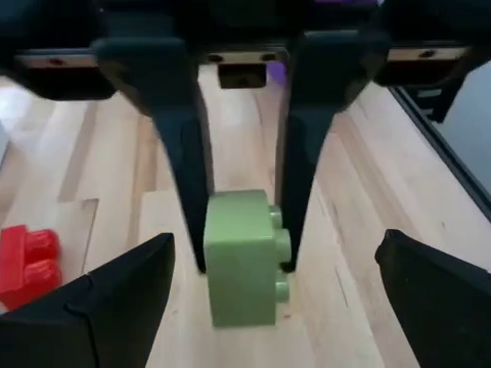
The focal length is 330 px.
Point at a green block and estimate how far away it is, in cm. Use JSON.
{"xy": [246, 236], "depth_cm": 9.0}
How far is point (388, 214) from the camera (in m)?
0.31
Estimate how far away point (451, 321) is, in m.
0.07
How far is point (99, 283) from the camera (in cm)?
7.0
